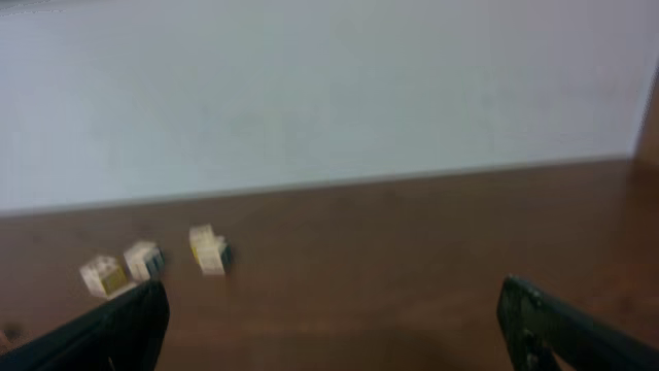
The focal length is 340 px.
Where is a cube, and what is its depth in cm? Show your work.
Position in the image: (104, 277)
Edges: (88, 286), (119, 267)
Size in the image = √((119 - 88)² + (286 - 267)²) = 36 px
Real size ≈ 4.2 cm
Depth = focal length × real size / size in the image = 340 × 4.2 / 36 = 39.7 cm
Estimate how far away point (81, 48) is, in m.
0.533
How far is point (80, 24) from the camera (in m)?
0.518
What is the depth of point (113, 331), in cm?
7.1
